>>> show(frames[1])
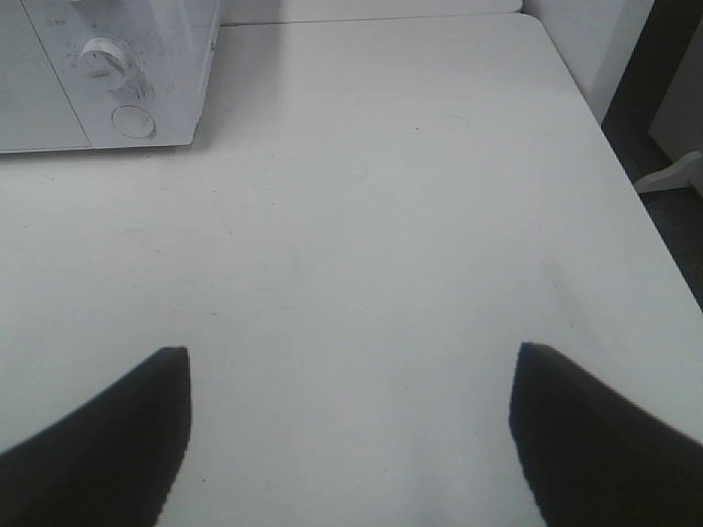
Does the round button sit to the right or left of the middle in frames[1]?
Left.
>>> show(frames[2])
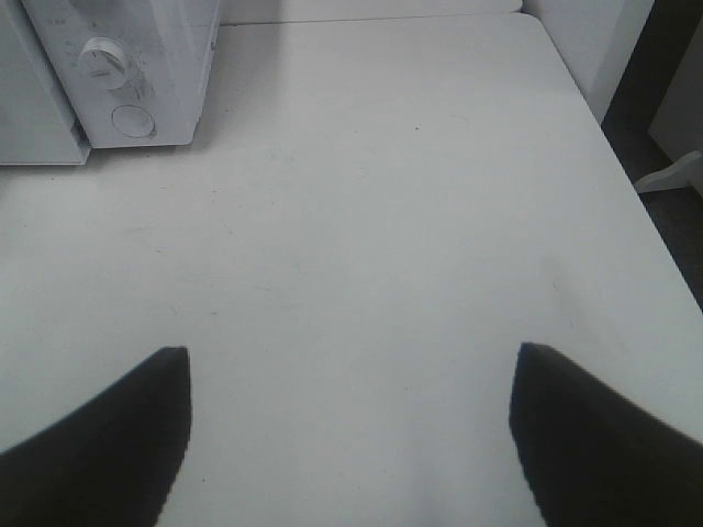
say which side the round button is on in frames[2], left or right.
Left.
